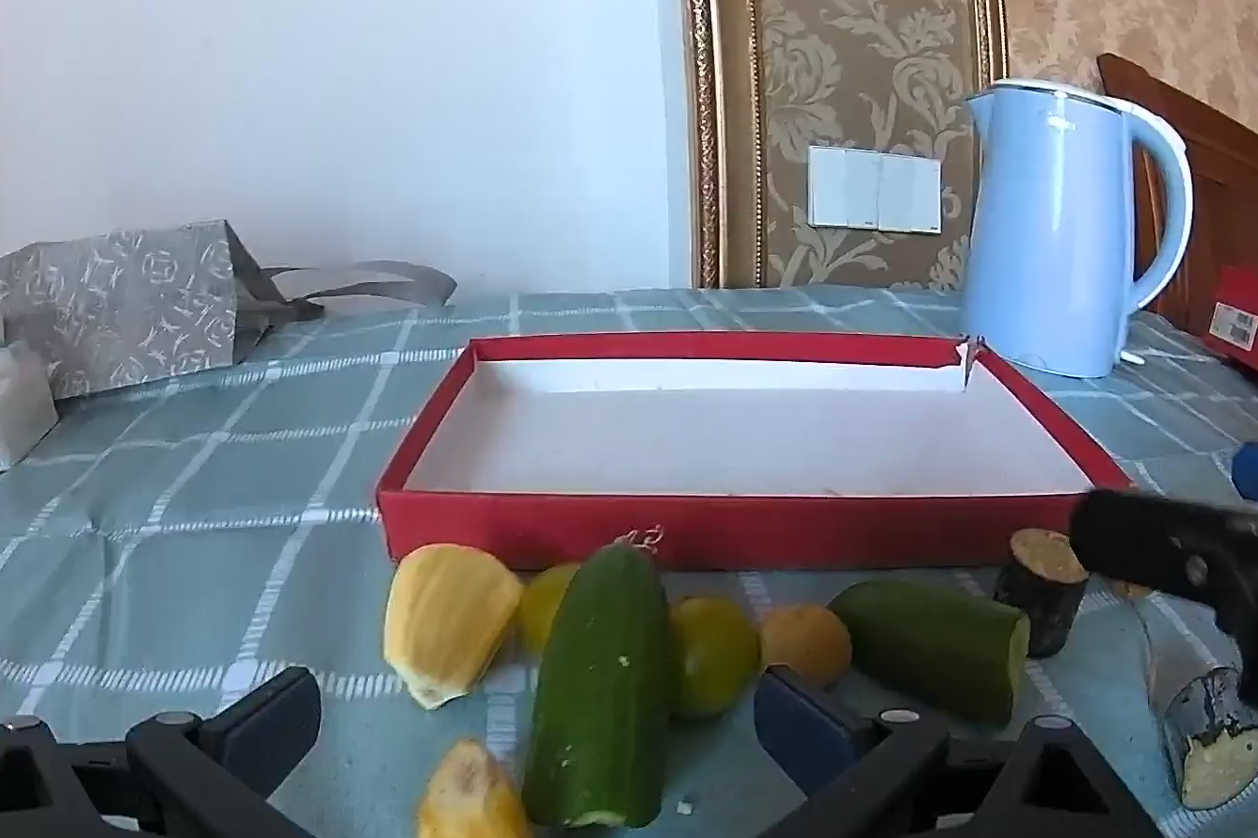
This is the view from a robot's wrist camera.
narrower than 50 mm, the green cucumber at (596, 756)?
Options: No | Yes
Yes

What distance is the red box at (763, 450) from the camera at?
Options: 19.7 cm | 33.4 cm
33.4 cm

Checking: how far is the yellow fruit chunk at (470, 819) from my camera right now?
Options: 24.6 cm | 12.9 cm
12.9 cm

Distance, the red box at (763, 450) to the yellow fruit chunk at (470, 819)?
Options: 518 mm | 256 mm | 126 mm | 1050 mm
256 mm

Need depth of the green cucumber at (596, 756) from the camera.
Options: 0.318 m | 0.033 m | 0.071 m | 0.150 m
0.150 m

